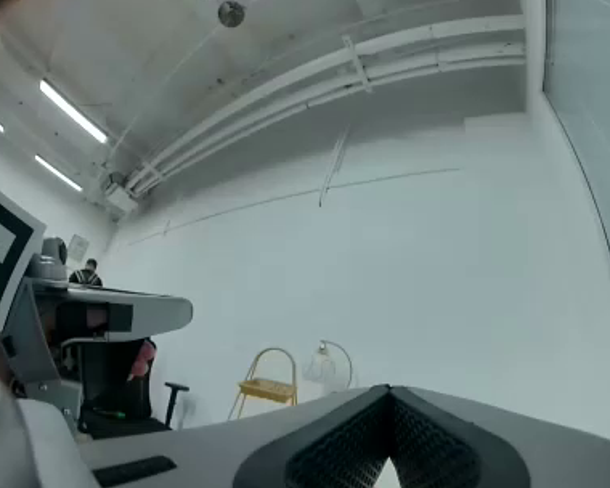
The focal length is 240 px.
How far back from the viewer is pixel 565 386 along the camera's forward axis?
0.415m

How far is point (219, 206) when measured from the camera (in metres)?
2.504

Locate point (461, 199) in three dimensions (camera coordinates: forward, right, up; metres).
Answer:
(1.021, 0.748, 0.239)

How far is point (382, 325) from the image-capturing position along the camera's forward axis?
3.162ft

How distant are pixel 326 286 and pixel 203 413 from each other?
115.4cm

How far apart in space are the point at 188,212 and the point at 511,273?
3.146 metres

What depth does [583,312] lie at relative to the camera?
1.546 feet

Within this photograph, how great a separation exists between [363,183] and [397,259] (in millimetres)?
602

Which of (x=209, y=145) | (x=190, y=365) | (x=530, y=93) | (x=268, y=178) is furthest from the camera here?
(x=209, y=145)

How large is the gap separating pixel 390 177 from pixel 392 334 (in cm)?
91.8

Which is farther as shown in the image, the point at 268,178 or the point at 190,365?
the point at 268,178

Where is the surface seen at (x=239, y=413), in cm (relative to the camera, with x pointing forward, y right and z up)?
(120.1, -41.1, -89.6)

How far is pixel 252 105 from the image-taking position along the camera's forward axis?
80.48 inches

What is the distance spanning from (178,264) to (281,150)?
1.471m

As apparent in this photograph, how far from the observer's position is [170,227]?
3108 mm

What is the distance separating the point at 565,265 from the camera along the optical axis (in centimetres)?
58.4

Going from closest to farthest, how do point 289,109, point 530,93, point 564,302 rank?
point 564,302, point 530,93, point 289,109

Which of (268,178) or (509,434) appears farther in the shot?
(268,178)

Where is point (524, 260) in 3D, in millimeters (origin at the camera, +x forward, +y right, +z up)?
(707, 860, -51)

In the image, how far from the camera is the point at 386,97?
191.0cm

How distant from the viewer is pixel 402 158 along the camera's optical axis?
4.607 ft

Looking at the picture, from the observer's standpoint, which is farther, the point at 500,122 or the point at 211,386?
the point at 211,386

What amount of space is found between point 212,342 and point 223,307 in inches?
9.60
